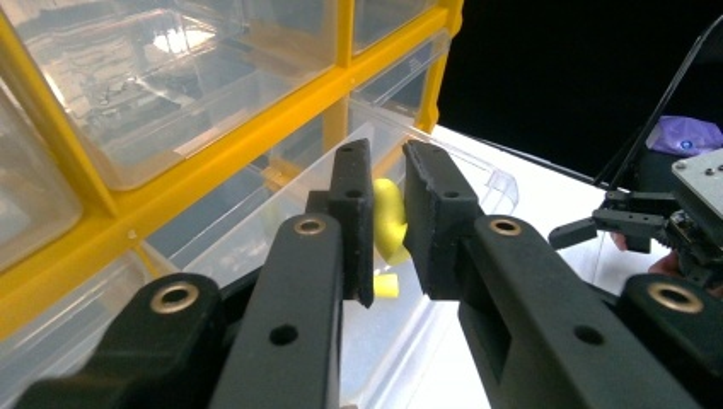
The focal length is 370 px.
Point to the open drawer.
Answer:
(478, 183)

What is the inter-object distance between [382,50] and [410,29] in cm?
3.6

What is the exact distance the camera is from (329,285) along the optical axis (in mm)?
62

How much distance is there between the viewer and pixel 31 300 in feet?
0.309

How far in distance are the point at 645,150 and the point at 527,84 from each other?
38.5cm

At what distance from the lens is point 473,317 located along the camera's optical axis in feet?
0.265

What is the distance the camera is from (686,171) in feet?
0.837

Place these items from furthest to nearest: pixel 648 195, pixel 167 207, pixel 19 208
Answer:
pixel 648 195 → pixel 167 207 → pixel 19 208

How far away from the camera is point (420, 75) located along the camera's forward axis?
274mm

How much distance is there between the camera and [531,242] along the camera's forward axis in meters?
0.073

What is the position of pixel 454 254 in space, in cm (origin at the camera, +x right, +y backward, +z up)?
(2.3, -8.9, -1.2)

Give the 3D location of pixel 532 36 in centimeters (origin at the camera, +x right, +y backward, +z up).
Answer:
(50.2, -106.3, 48.5)

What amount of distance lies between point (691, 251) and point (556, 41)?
0.966m

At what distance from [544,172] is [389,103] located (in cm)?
33.0

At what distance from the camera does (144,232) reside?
0.378 ft

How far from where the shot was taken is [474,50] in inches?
45.64

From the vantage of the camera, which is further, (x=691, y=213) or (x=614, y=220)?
(x=614, y=220)

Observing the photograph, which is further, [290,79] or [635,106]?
[635,106]
